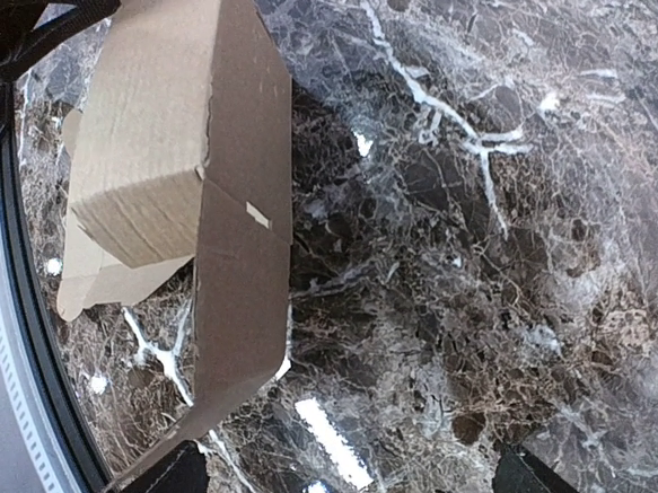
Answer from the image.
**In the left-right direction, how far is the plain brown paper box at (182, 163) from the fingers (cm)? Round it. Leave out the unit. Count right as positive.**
-5

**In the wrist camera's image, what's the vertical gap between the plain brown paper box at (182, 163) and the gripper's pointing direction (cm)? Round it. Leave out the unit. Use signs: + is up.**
+7

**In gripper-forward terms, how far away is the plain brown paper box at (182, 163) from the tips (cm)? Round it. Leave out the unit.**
4

